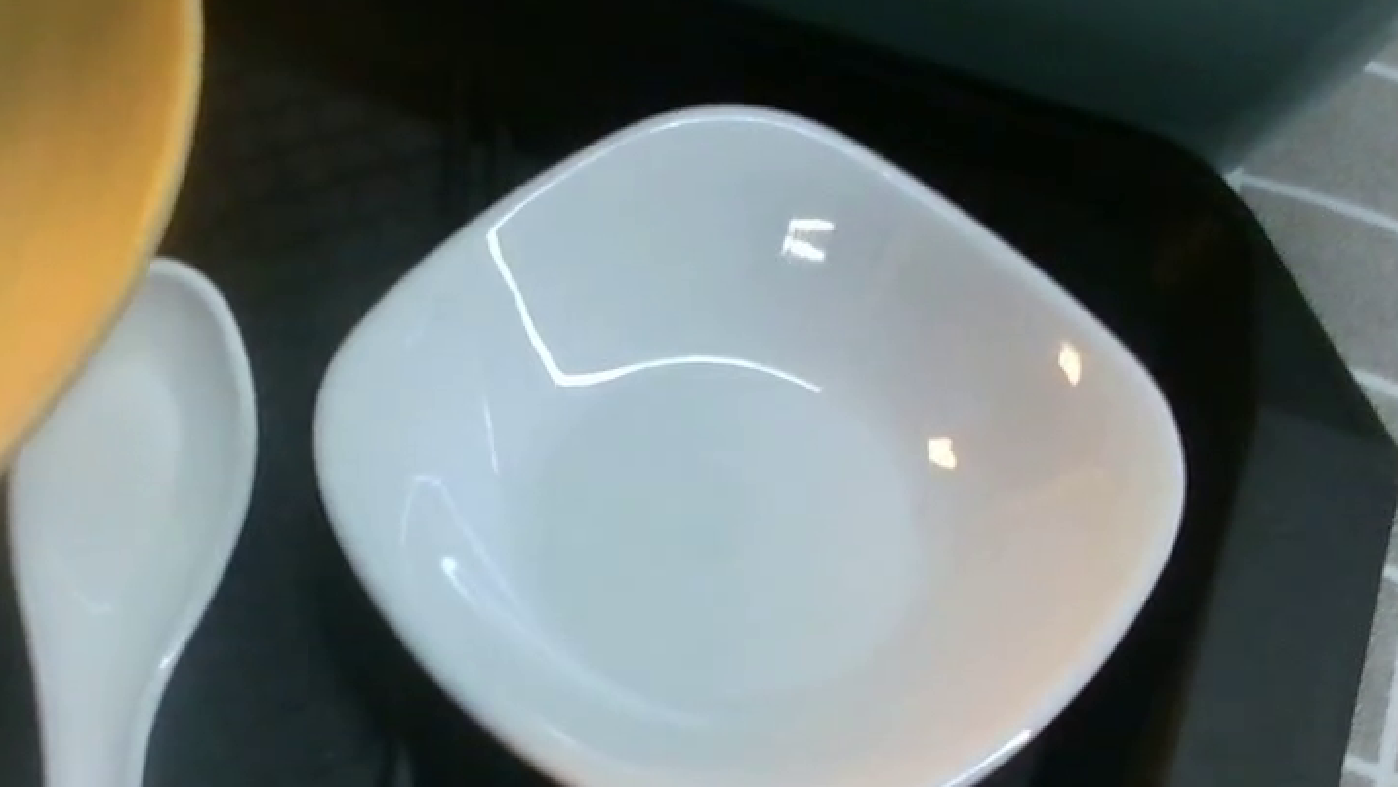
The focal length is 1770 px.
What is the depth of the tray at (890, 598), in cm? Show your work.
Actual span ~ 19.2 cm
Edge pixels: (232, 566), (1367, 622)
Apparent span = sqrt((1367 - 232)**2 + (622 - 566)**2) = 1136 px
Distance from the camera = focal length * actual span / apparent span = 1770 * 19.2 / 1136 = 29.9 cm
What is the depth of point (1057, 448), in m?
0.305
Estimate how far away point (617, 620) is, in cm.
31.2
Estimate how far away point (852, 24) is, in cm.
36.9
